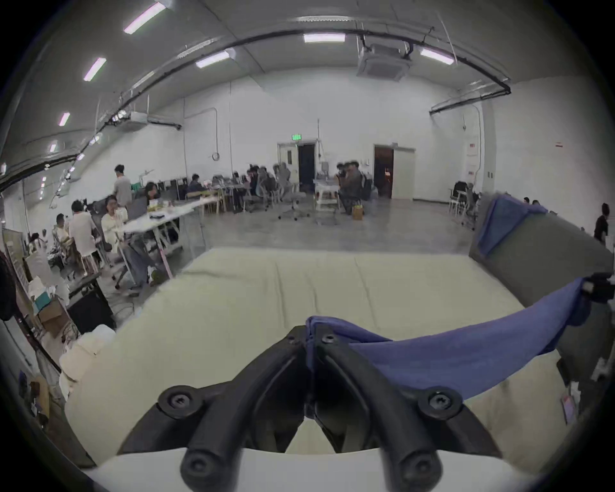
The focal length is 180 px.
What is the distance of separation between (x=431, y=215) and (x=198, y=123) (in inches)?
373.59

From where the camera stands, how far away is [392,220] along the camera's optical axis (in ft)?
12.296

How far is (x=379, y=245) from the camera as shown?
2.567 metres

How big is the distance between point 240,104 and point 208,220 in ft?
16.760

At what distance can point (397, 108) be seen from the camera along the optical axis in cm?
492.1

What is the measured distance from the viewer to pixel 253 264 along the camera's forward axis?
1010mm

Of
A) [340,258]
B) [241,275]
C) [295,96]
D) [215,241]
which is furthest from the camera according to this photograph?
[295,96]

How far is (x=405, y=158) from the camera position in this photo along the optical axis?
571.1 centimetres

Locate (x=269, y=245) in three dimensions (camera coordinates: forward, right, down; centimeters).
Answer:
(261.5, -56.0, -2.2)

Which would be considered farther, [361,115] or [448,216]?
[361,115]

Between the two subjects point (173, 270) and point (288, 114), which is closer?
point (173, 270)

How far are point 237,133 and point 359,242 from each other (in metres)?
6.463

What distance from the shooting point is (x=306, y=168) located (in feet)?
20.806

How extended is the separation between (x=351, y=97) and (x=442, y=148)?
402.5 centimetres

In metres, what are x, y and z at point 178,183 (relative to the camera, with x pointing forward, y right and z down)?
(6.374, -5.615, -2.749)

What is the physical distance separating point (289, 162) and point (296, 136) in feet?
3.267

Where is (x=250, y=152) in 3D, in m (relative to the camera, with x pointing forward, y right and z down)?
(6.226, -2.211, -3.616)

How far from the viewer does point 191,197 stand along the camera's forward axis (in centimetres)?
421.0

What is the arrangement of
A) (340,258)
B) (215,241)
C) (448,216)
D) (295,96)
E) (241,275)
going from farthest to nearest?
(295,96)
(448,216)
(215,241)
(340,258)
(241,275)

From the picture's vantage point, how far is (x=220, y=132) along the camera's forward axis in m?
5.894

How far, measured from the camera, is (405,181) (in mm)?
6089

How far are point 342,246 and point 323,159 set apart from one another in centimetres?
477.9

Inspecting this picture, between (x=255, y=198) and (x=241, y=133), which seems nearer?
(x=255, y=198)
